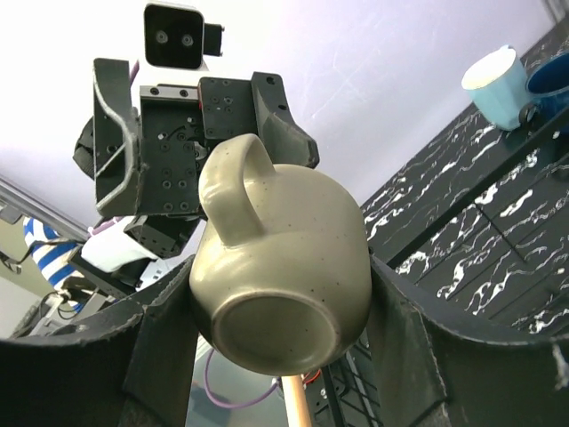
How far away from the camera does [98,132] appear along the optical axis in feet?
0.680

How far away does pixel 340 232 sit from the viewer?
4.33 inches

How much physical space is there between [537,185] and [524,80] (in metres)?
0.170

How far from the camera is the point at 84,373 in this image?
2.18 inches

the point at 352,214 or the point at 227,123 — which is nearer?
the point at 352,214

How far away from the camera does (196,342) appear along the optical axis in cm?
12.1

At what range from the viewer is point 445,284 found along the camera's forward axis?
0.499m

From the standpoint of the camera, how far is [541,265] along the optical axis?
0.415 m

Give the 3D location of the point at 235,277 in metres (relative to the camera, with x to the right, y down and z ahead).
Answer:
(-0.015, 0.017, 0.096)

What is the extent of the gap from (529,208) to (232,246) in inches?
20.12

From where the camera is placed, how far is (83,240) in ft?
2.476

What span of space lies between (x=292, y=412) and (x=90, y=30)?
2.237 feet

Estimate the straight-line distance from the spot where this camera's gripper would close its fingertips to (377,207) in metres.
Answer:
0.621

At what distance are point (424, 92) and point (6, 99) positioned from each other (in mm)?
814

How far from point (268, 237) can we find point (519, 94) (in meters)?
0.598

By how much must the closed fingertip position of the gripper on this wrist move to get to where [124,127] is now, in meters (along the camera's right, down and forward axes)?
(-0.074, -0.061, 0.011)

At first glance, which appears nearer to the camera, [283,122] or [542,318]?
[283,122]

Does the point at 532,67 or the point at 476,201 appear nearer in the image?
the point at 476,201

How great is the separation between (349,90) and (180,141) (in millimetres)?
560

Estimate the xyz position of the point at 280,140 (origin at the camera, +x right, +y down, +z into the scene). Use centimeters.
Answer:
(-0.4, -4.5, 20.8)

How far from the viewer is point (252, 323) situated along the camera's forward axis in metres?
0.101

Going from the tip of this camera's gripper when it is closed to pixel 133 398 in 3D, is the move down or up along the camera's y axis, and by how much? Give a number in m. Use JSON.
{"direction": "down", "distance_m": 0.019}

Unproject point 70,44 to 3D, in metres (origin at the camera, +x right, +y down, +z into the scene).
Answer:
(-0.385, -0.307, 0.609)

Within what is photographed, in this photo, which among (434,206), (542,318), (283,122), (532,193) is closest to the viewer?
(283,122)

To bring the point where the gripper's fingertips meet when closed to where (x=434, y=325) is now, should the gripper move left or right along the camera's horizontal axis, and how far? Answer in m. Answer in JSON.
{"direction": "right", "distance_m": 0.033}

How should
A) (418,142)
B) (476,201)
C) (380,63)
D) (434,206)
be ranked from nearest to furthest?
(476,201), (434,206), (380,63), (418,142)

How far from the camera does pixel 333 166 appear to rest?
2.558 ft
